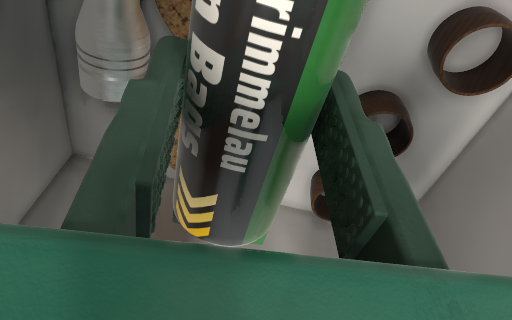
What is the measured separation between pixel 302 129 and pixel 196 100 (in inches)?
1.39

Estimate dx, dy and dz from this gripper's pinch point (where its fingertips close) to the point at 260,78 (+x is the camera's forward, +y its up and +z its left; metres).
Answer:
(-0.048, -0.016, -0.003)

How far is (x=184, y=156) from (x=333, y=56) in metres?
0.064

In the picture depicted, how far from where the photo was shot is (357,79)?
0.243 m

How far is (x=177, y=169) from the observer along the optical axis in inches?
5.50

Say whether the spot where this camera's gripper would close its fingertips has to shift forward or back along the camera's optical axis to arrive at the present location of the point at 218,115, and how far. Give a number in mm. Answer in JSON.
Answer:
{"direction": "back", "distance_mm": 36}

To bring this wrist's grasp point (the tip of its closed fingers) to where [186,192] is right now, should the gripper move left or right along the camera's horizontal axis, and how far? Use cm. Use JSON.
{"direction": "left", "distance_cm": 2.6}

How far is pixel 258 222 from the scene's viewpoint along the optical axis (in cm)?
14.3

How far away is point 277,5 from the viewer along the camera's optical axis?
0.265ft

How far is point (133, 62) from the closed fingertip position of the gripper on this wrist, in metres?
0.106

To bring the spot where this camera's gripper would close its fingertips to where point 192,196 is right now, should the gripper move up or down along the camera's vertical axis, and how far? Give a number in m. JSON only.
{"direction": "down", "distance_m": 0.052}

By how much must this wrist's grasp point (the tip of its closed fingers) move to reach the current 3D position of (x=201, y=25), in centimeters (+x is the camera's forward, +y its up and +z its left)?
(-4.7, -0.1, 1.3)

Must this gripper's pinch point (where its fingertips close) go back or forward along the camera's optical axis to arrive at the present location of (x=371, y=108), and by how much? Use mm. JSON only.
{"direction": "forward", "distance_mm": 90}

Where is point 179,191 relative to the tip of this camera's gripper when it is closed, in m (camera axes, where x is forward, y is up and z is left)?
(0.001, -0.051, 0.030)

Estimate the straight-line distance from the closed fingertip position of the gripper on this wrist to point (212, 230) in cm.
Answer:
6.9

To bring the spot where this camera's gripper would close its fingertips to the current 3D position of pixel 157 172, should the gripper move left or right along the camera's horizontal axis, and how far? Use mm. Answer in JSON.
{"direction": "left", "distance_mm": 21}

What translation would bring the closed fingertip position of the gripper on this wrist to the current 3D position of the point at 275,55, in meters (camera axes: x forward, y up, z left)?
(-0.052, -0.011, -0.006)

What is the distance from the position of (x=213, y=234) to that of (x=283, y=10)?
3.71 inches

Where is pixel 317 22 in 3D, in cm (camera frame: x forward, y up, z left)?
(8.4, 3.3, -1.5)

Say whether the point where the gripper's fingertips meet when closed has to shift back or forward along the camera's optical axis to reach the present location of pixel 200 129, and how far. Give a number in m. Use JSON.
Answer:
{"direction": "back", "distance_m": 0.029}
